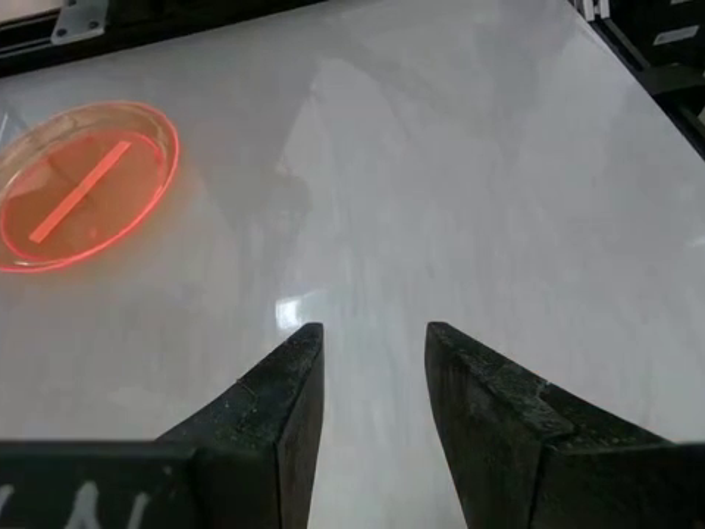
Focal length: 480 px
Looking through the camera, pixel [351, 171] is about 31 centimeters away.
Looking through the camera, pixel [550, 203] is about 28 centimeters away.
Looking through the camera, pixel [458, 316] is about 25 centimeters away.
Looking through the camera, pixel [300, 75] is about 38 centimeters away.
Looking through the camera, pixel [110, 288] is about 28 centimeters away.
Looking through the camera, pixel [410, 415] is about 22 centimeters away.
